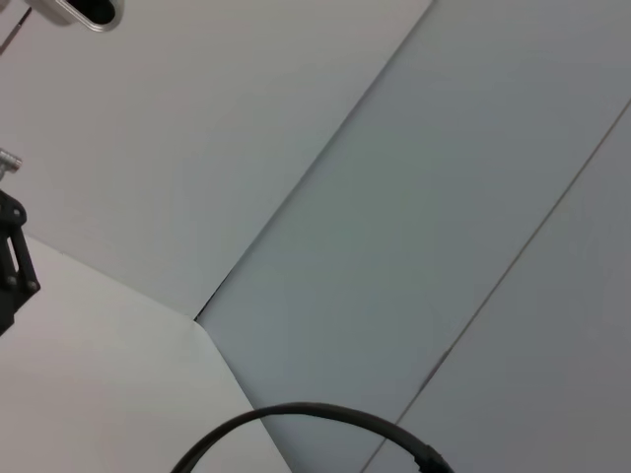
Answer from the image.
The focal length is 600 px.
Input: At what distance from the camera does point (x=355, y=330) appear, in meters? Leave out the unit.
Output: 0.711
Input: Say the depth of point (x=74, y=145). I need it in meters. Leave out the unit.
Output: 0.750
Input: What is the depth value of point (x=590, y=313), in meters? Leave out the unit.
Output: 0.526
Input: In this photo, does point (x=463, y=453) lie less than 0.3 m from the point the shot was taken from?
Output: No
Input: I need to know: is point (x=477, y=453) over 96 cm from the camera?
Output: No
